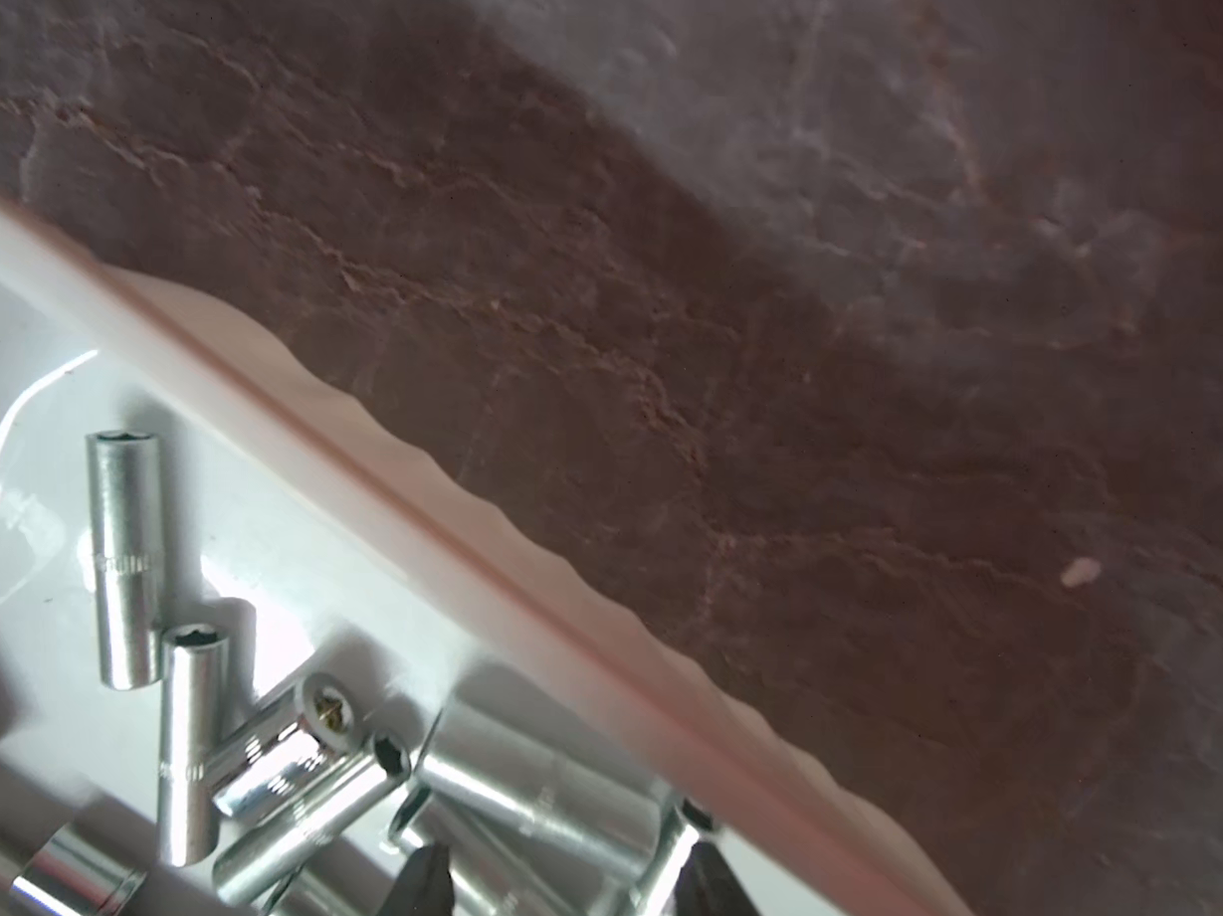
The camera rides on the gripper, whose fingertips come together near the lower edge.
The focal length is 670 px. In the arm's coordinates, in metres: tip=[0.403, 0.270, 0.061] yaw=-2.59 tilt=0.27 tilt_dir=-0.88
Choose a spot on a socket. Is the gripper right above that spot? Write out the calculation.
Socket: pixel (509, 891)
Going straight down, the gripper lands at: (567, 726)
Error right in the picture ≈ -0.011 m
Error up in the picture ≈ -0.032 m
Picture right, in the arm's axes = (cos(yaw), sin(yaw)) = (cos(-2.59), sin(-2.59)) = (-0.852, -0.524)
Picture up, in the arm's axes = (-sin(yaw), cos(yaw)) = (0.524, -0.852)
Move = error right × picture right + error up × picture up = -0.011 × (-0.852, -0.524) + (-0.032) × (0.524, -0.852) = (-0.007, 0.033) m
New position = tip + move = (0.403, 0.270) + (-0.007, 0.033) = (0.396, 0.303) m
Length of the move = √((-0.007)² + 0.033²) = 0.034 m
Lined up (within 0.02 m)? 0.034 ≥ 0.02, so no
